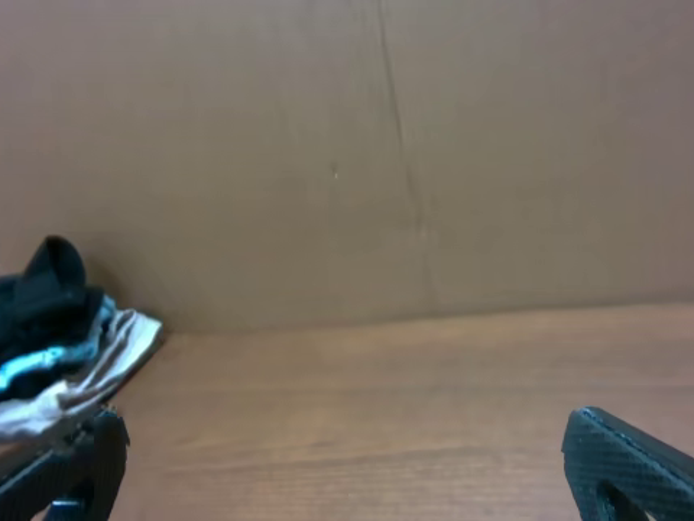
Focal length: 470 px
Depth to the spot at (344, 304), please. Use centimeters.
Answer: About 74.9 cm.
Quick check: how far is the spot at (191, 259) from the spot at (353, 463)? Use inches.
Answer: About 17.7 in.
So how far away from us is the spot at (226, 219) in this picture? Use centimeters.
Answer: About 72.9 cm.
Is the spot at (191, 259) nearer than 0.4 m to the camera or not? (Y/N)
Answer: N.
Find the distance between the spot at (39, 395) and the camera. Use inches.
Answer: About 25.7 in.
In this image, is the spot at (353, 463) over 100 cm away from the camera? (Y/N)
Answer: N.
